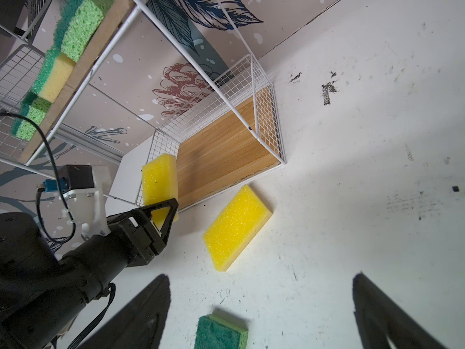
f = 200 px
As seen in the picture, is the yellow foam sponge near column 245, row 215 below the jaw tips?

No.

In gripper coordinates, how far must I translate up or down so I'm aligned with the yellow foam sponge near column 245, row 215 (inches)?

Down by 4.1 in.

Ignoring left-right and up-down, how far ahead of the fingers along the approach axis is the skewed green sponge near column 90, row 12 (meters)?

0.143 m.

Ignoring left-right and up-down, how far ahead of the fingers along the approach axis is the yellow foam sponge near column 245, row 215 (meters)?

0.179 m.

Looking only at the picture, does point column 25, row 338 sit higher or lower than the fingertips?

Lower.

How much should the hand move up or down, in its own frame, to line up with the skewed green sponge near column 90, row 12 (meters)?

Up by 0.125 m.

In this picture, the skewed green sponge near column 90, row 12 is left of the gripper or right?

Left.

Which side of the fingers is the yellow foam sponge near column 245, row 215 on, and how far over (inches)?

Left by 0.8 in.

